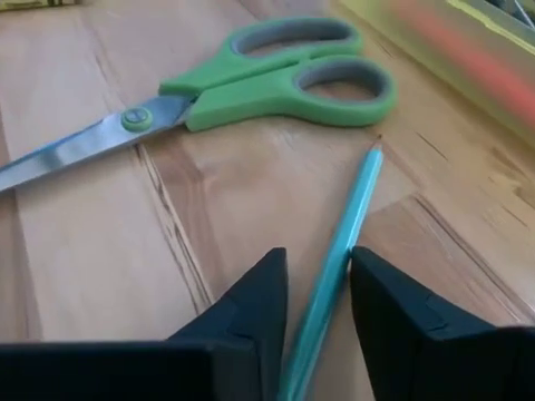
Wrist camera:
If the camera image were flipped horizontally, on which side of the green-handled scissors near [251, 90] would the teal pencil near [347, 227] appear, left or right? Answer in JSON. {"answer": "left"}
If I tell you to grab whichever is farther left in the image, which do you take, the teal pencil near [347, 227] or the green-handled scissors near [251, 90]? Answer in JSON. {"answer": "the green-handled scissors"}
